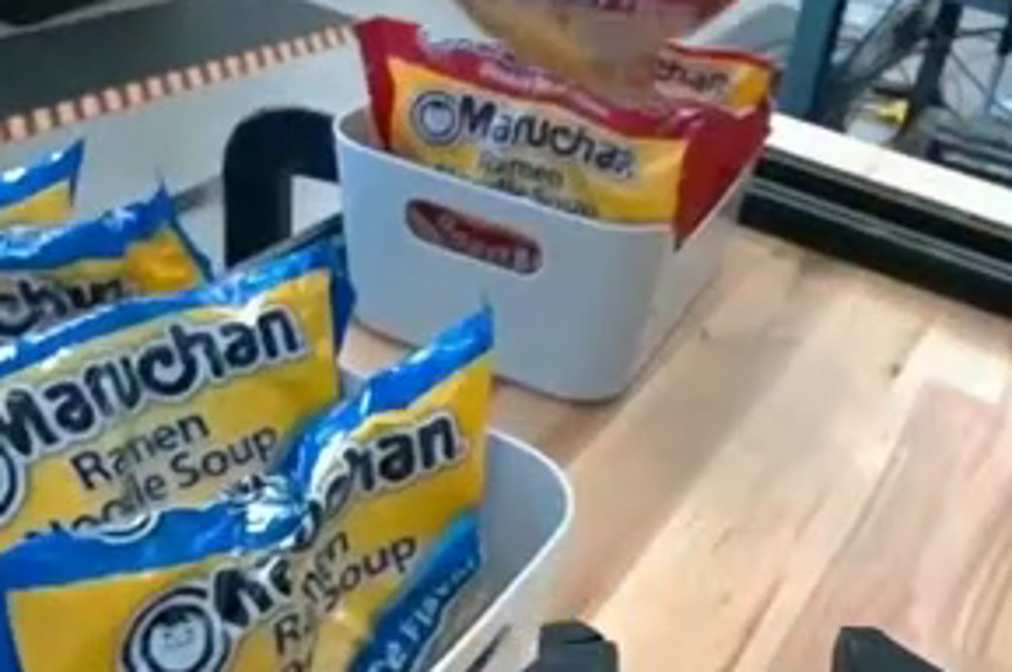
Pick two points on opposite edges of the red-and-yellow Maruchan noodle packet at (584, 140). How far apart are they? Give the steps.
Physical size ≈ 14.9 cm
Opposite edges: (369, 88), (732, 177)
Apparent size = √((732 - 369)² + (177 - 88)²) = 374 px
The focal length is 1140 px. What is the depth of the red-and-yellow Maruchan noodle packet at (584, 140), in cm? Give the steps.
Distance = focal length · physical size / apparent size = 1140 · 14.9 / 374 = 45.4 cm
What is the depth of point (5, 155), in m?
2.366
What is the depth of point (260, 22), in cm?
322.2
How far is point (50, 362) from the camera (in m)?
0.242
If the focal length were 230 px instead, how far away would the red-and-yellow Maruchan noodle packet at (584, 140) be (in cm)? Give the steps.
Distance = focal length · physical size / apparent size = 230 · 14.9 / 374 = 9.2 cm
